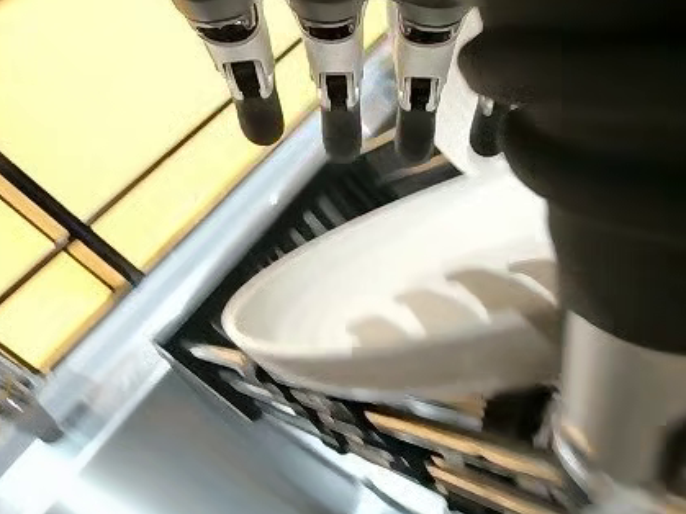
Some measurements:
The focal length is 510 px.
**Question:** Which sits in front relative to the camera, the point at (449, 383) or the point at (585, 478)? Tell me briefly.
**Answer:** Should be the point at (585, 478).

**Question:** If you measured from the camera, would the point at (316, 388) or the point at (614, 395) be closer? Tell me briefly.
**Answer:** Should be the point at (614, 395).

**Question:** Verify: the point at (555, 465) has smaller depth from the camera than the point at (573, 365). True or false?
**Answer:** false

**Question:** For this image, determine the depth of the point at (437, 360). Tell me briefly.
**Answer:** Somewhere near 11.5 cm.

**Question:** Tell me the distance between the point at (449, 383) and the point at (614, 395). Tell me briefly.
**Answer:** It's about 4.5 cm.

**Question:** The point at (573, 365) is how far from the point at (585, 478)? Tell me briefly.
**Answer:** Around 2.4 cm.

